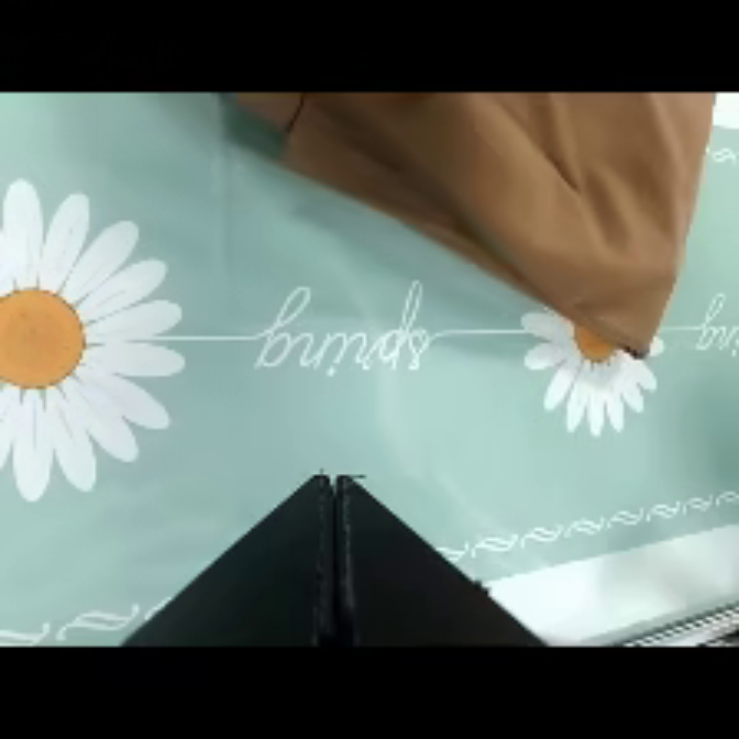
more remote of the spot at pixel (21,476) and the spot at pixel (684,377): The spot at pixel (684,377).
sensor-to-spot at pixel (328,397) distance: 37.7cm.
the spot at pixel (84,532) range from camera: 31.7cm.
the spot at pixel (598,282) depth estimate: 44.2cm.
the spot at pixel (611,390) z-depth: 48.1cm.
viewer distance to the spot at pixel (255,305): 35.7cm.
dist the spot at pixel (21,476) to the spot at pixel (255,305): 12.2cm.
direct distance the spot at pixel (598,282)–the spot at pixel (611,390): 7.5cm.
